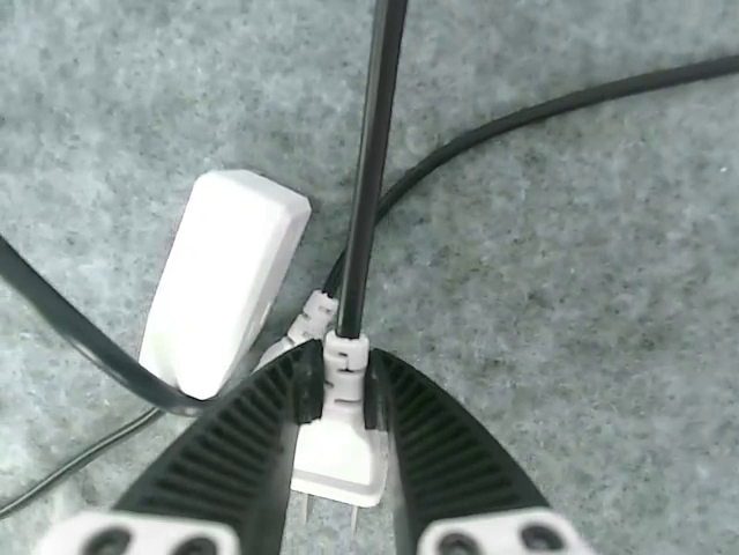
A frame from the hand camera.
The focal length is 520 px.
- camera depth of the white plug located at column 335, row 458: 12.6 cm.
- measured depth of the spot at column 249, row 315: 11.5 cm.
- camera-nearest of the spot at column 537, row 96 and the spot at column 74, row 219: The spot at column 537, row 96.
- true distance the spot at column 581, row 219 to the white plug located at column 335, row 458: 8.3 cm.
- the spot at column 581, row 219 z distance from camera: 12.8 cm.
